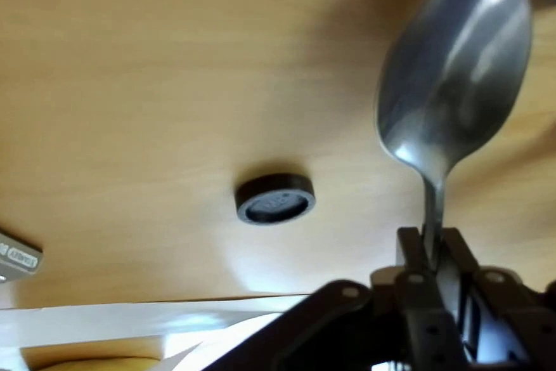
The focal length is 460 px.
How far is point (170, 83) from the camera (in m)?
0.12
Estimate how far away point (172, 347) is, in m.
0.39
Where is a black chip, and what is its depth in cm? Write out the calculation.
Location: (276, 199)
Edge pixels: (236, 205), (313, 192)
Span in pixels = sqrt((313 - 236)**2 + (205 - 192)**2) = 78 px
True span ~ 3.0 cm
Distance = focal length * true span / span in pixels = 460 * 3.0 / 78 = 17.7 cm
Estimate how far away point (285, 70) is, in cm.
12.9
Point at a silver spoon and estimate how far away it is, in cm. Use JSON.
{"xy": [459, 53], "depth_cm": 11.3}
